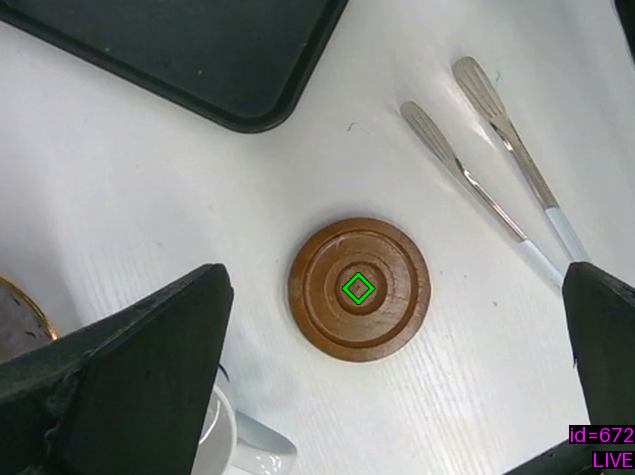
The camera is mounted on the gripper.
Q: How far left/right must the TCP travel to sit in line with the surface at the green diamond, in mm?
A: Should be 31 mm to the left.
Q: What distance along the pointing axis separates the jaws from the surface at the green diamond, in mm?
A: Estimated 151 mm.
